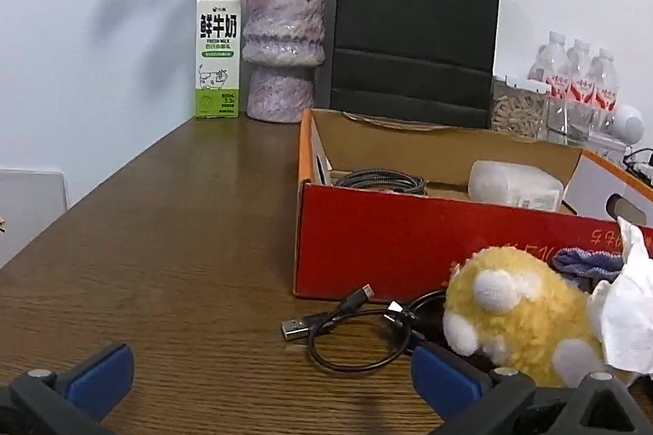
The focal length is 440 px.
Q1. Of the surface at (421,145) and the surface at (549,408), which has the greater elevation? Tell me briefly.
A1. It's the surface at (549,408).

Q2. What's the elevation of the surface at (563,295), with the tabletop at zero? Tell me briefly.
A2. It's 6.1 cm up.

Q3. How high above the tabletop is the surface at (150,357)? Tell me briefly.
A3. It's 0.0 cm up.

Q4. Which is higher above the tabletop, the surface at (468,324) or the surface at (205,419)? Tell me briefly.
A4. It's the surface at (468,324).

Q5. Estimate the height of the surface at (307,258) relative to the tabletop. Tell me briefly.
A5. It's 3.1 cm up.

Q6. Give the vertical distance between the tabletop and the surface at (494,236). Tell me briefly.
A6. It's 5.5 cm up.

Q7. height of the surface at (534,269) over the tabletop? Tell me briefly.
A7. It's 6.5 cm up.

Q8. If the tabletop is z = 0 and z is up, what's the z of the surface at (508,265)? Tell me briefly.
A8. Its height is 6.6 cm.

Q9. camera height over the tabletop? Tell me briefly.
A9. It's 15.4 cm up.

